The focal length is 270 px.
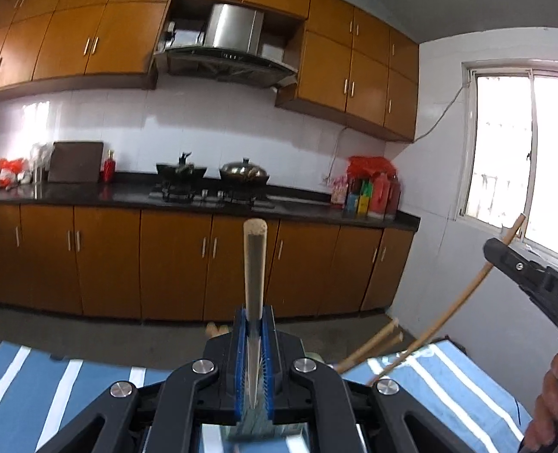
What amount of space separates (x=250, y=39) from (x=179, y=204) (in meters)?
1.14

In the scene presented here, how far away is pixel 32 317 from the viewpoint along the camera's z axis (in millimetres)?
1029

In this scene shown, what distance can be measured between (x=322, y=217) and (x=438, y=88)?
1.50 m

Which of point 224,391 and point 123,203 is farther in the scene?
point 123,203

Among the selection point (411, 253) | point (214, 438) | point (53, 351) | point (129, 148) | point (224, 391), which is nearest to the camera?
point (224, 391)

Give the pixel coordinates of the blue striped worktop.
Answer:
(39, 390)

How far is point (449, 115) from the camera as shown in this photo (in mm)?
1607

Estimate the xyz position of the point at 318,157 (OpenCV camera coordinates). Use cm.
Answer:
(32.4, -55.9, 209.5)

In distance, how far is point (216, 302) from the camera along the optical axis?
1487 millimetres

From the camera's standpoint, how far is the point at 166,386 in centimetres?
6.1

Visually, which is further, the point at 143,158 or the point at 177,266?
the point at 143,158

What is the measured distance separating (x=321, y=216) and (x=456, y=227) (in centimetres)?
100.0

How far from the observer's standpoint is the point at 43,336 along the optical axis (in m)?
0.94

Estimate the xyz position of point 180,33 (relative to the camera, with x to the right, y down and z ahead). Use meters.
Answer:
(-0.657, -1.417, 1.455)

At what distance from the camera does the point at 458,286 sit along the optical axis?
1509 mm

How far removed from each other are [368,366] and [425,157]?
1863mm

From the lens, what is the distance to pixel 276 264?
1.56 metres

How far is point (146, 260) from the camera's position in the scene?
127.2 centimetres
